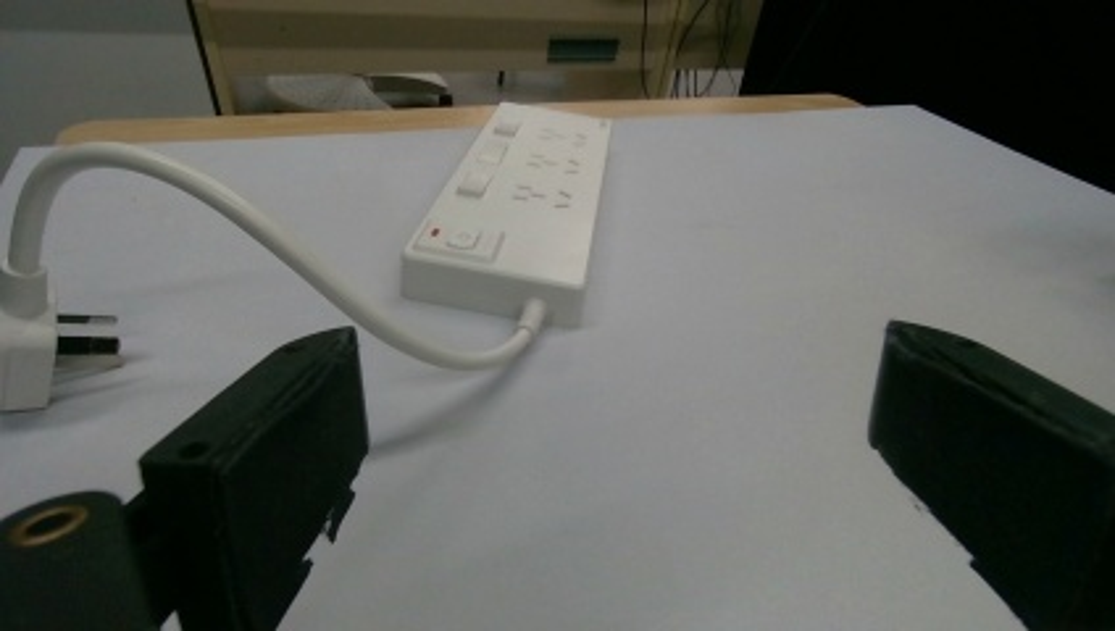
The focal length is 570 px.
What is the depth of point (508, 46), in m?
1.475
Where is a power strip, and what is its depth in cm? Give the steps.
Location: (519, 214)
Edges: (436, 198), (592, 223)
Span in pixels = √((592 − 436)² + (223 − 198)²) = 158 px
Actual span ≈ 8.3 cm
Depth = focal length × actual span / span in pixels = 570 × 8.3 / 158 = 29.9 cm
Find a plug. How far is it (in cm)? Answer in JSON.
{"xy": [35, 332], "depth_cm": 18.9}
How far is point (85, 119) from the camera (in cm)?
118.8
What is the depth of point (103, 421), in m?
0.203
